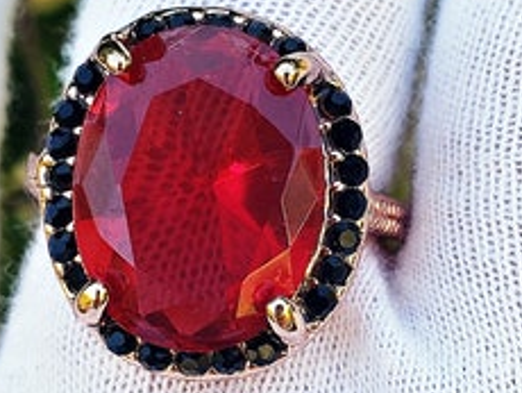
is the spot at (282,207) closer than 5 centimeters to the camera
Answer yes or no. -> no
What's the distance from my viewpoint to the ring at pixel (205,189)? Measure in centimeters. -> 12.5 centimeters
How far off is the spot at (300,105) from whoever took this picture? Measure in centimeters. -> 12.5 centimeters
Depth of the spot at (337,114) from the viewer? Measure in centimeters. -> 12.5 centimeters
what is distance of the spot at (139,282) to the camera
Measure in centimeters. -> 12.5 centimeters
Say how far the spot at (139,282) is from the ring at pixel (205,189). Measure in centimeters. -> 0.7 centimeters
